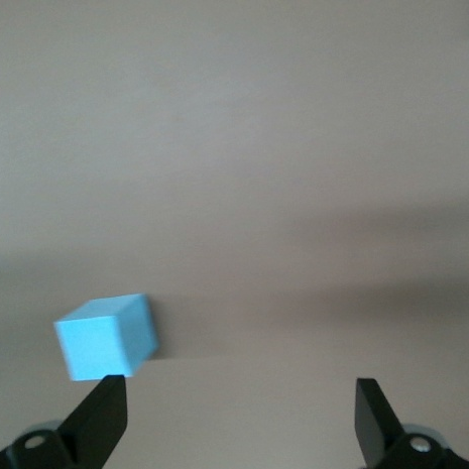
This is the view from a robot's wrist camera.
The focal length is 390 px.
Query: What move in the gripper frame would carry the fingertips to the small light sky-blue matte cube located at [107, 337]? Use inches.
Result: Move the gripper 5.4 inches to the left, 1.9 inches down and 7.5 inches forward.
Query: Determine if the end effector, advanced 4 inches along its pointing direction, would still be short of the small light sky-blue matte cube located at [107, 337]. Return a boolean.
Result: true
